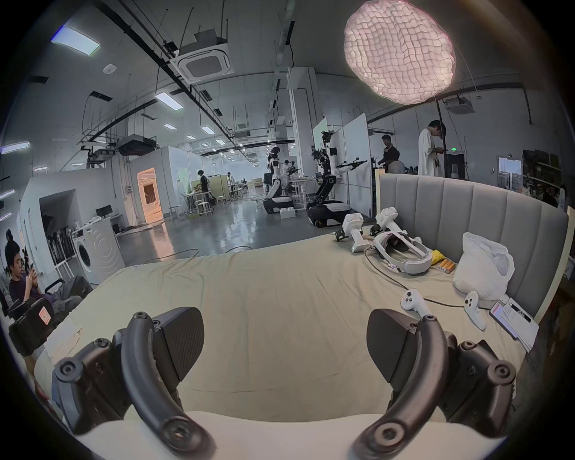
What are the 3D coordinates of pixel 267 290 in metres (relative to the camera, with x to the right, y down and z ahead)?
(-0.074, 0.221, 0.596)

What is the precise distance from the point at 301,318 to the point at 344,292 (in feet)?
0.585

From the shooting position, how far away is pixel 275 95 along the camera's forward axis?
540.4cm

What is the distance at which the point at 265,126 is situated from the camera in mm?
6557

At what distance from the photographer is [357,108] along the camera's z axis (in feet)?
18.944

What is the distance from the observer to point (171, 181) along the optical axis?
5.470 m

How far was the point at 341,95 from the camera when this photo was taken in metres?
5.410

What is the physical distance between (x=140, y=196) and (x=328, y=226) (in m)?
7.243

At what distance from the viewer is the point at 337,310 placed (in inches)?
18.16

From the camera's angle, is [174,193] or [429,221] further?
[174,193]

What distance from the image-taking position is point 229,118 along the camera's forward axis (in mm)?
6206

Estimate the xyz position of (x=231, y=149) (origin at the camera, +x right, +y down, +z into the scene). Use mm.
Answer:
(-2289, -3313, 6252)

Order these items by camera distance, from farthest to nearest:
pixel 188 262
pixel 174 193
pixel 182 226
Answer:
pixel 174 193 → pixel 182 226 → pixel 188 262

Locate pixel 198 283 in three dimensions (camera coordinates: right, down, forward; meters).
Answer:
(-0.401, 0.237, 0.671)

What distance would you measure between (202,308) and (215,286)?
0.470ft

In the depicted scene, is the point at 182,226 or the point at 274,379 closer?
the point at 274,379

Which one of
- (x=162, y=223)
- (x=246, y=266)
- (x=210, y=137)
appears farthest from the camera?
(x=210, y=137)

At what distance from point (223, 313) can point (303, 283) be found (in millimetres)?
305

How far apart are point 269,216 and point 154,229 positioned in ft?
12.575

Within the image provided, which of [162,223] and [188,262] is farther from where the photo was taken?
[162,223]

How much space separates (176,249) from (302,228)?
86.58 inches

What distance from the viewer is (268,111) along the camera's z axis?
623.3 cm

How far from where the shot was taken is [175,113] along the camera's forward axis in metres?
4.517
